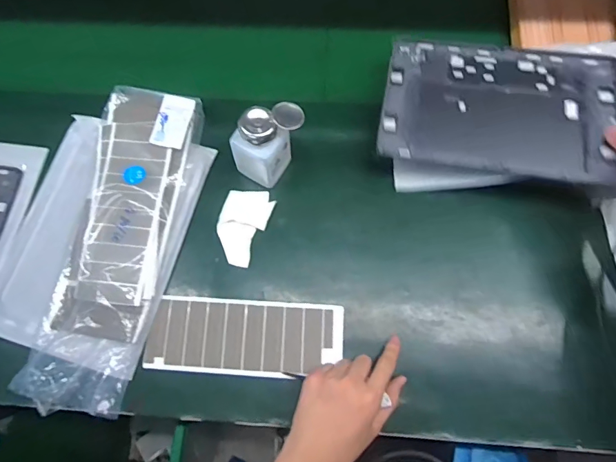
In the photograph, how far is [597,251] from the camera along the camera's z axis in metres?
0.52

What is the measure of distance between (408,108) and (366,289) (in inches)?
8.52

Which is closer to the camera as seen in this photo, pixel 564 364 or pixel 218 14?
pixel 564 364

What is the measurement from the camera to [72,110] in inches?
21.03

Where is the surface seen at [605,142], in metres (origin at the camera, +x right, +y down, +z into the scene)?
(0.321, -0.096, 0.485)

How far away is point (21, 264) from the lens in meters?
0.49

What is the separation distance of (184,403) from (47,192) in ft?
1.00

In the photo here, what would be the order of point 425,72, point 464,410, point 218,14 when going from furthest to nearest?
point 218,14, point 425,72, point 464,410

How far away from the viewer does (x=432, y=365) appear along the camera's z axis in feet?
1.59

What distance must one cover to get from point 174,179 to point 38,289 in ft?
0.65

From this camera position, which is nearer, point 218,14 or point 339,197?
point 339,197

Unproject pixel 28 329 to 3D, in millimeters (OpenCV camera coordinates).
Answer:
(-314, 110, 470)

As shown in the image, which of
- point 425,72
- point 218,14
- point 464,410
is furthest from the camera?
point 218,14

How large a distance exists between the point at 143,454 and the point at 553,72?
3.846ft

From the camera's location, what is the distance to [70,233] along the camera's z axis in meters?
0.50

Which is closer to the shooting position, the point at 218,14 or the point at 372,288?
the point at 372,288

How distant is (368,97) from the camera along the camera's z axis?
59.8cm

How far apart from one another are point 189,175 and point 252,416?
283 millimetres

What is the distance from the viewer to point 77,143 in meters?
0.53

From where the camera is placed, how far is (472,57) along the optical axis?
533mm

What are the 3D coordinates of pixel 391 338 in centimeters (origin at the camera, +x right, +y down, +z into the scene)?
(9.1, 11.7, 48.9)

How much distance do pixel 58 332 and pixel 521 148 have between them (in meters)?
0.55

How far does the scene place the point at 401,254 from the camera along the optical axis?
20.08 inches
